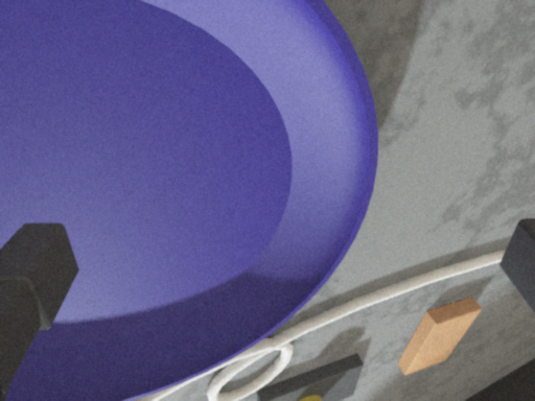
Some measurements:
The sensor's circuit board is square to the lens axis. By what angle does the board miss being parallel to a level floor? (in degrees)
Approximately 46°.
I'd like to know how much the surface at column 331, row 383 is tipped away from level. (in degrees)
Approximately 0°.
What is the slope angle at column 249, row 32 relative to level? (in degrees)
Approximately 31°.
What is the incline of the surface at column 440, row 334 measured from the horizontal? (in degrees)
Approximately 0°.
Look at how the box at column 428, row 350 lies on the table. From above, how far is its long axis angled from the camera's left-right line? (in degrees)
Approximately 86°.
